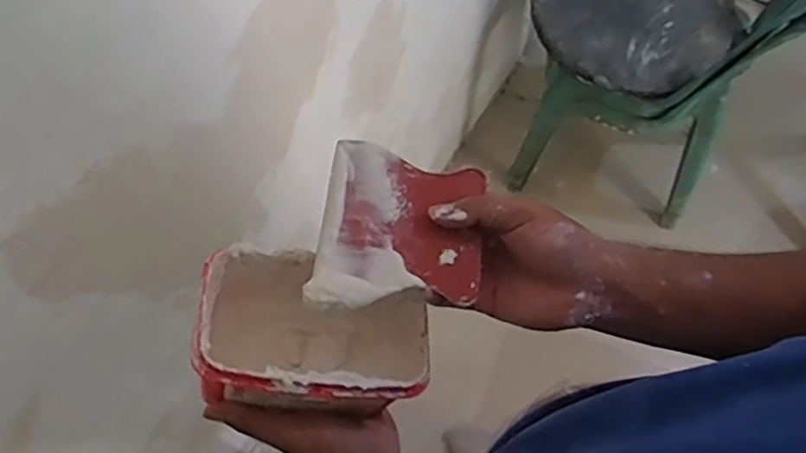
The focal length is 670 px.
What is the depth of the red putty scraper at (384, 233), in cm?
44.3
